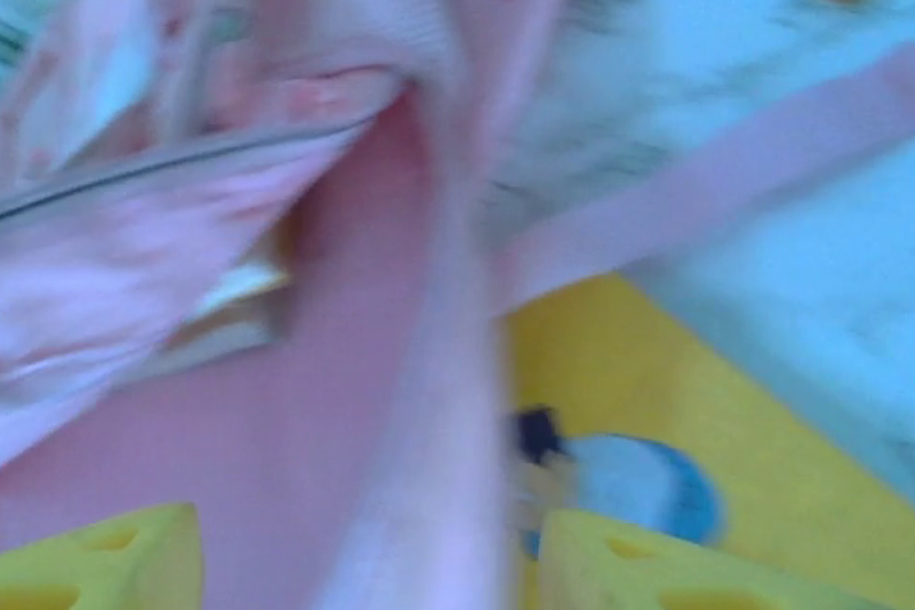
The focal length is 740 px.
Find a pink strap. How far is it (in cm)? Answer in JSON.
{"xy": [838, 121], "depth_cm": 22.0}
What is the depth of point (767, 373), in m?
0.214
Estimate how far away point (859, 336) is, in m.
0.201
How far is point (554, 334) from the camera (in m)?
0.250
